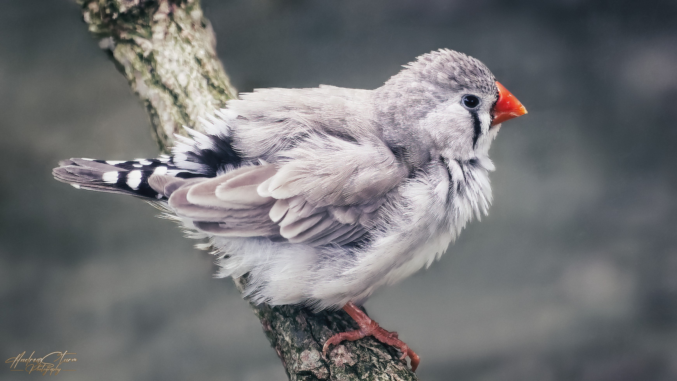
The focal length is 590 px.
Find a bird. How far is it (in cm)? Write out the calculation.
Location: (329, 181)
Endpoints: (55, 177), (522, 113)
Size in pixels = sqrt((522 - 55)^2 + (177 - 113)^2) = 471 px
Physical size ≈ 9.6 cm
Depth = focal length * physical size / size in pixels = 590 * 9.6 / 471 = 12.0 cm
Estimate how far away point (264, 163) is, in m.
0.118
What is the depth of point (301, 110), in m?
0.123
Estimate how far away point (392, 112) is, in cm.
12.0
